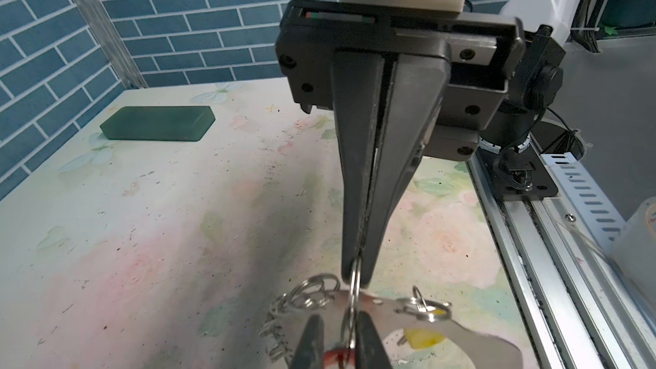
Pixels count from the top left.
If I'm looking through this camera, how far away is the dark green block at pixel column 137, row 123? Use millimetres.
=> Around 535 mm.
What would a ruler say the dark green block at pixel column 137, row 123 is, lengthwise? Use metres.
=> Around 0.208 m.
